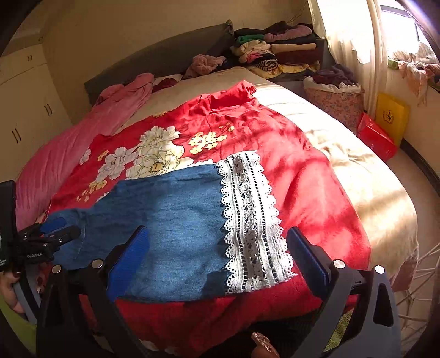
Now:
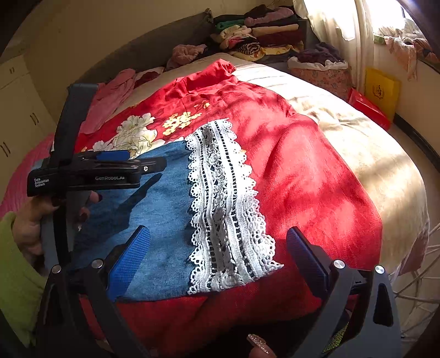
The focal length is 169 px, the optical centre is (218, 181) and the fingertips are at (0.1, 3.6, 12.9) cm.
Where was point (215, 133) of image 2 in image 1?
[245, 164]
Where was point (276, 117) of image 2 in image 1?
[294, 150]
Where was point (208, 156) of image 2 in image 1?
[239, 184]
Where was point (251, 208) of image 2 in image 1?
[277, 233]
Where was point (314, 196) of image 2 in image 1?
[321, 225]
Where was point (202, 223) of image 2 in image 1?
[235, 241]
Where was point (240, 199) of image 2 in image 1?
[268, 225]
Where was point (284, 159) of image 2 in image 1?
[300, 193]
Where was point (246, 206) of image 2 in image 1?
[273, 231]
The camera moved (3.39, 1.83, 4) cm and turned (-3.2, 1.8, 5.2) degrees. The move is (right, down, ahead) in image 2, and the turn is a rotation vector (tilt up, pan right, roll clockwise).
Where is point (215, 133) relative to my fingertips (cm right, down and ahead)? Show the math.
In image 1: (245, 164)
Lens distortion: small
Corrected for the turn = (245, 164) rotated by (3.2, -1.8, -5.2) degrees = (238, 152)
Disparity in x = 238 − 215 = 23 px
Pixels from centre = 238 − 218 = 20 px
Depth = (focal length × move right − pixels from centre × move ahead) ÷ disparity = (169 × 3.39 − 20 × 4) ÷ 23 = (572.91 − 80) ÷ 23 = 492.91 ÷ 23 = 21.4 cm
Right of the camera = (x − centre x) × depth ÷ focal length = (215 − 218) × 21.4 ÷ 169 = -0.4 cm
Down from the camera = (y − centre y) × depth ÷ focal length = (133 − 181) × 21.4 ÷ 169 = -6.1 cm
From the fingertips = (right, down, depth) − fingertips = (-0.4, -6.1, 21.4) − (0.1, 3.6, 12.9) = (-0.5, -9.7, 8.5) cm
If I closed now, would that point be between the fingertips? no
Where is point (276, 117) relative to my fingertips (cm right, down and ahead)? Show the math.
In image 1: (294, 150)
Lens distortion: too large to triangulate
Depth by eye ≈ 26.4 cm
Right of the camera ≈ 10.0 cm
Down from the camera ≈ -10.9 cm
From the fingertips = (right, down, depth) − fingertips = (10.0, -10.9, 26.4) − (0.1, 3.6, 12.9) = (9.9, -14.5, 13.5) cm
If I closed now, would that point be between the fingertips? no
